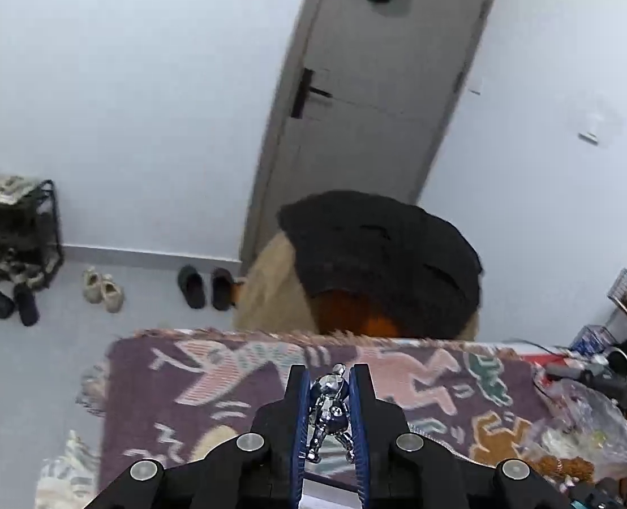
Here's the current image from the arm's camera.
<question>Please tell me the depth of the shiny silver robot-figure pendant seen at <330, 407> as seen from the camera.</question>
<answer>The depth of the shiny silver robot-figure pendant seen at <330, 407> is 116 millimeters.</answer>
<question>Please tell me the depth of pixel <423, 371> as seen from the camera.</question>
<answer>The depth of pixel <423, 371> is 542 millimeters.</answer>
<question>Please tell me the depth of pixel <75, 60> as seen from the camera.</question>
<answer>The depth of pixel <75, 60> is 1093 millimeters.</answer>
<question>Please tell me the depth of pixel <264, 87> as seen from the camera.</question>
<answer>The depth of pixel <264, 87> is 1411 millimeters.</answer>
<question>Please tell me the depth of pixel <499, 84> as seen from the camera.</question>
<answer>The depth of pixel <499, 84> is 1302 millimeters.</answer>
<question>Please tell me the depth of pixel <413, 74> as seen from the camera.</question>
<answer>The depth of pixel <413, 74> is 1493 millimeters.</answer>
